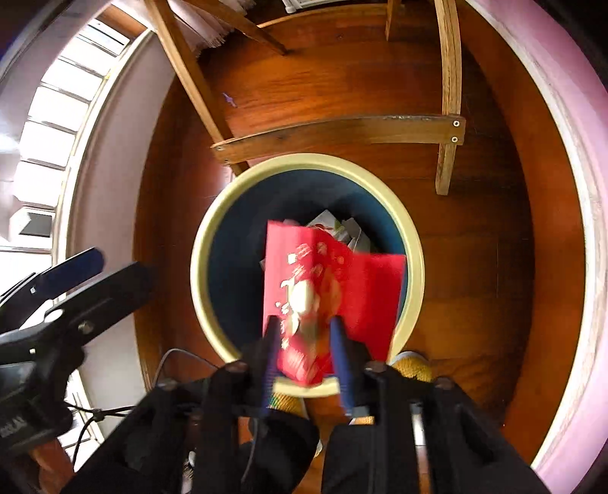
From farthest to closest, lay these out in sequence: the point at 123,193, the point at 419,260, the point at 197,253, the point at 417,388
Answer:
the point at 123,193 → the point at 197,253 → the point at 419,260 → the point at 417,388

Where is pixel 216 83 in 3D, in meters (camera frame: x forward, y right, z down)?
(0.581, -0.305, -0.615)

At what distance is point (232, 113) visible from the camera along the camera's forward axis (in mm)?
549

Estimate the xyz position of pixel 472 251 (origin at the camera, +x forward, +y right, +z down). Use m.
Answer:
(0.361, 0.322, -0.019)

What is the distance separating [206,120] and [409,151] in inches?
15.27

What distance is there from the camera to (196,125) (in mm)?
597

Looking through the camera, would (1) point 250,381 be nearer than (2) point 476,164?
Yes

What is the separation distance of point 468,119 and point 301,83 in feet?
1.419

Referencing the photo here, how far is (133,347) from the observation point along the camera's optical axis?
0.523 meters

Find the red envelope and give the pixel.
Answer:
[334, 282]

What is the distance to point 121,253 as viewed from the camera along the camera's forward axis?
0.499 meters

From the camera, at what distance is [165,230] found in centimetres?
61.5

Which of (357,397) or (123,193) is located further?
(123,193)

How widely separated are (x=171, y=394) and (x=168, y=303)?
0.662 m

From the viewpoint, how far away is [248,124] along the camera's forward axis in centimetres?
53.0

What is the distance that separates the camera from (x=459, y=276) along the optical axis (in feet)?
1.217

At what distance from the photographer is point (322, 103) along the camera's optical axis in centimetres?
46.9

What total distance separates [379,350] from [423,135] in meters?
0.301
